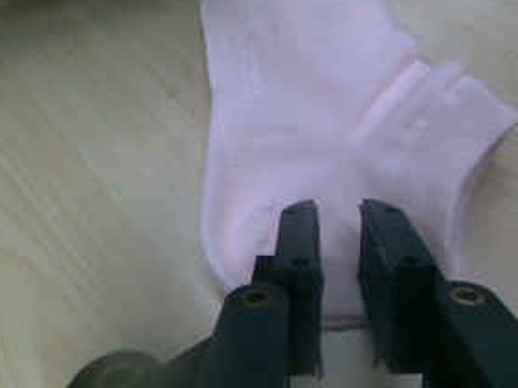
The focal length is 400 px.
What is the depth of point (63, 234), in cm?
12.8
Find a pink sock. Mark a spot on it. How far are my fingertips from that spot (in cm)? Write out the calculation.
Where the fingertips would meet: at (335, 234), depth ≈ 11.2 cm
Pink sock: at (346, 124), depth ≈ 12.3 cm
Ahead = object depth - fingertip depth = 12.3 - 11.2 = 1.1 cm
Right of the fingertips ≈ 0.4 cm
Down from the fingertips ≈ -3.3 cm
Distance = sqrt(ahead^2 + right^2 + down^2) = sqrt(1.1^2 + 0.4^2 + (-3.3)^2) = 3.5 cm
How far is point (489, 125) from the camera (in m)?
0.097
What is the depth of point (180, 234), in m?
0.125
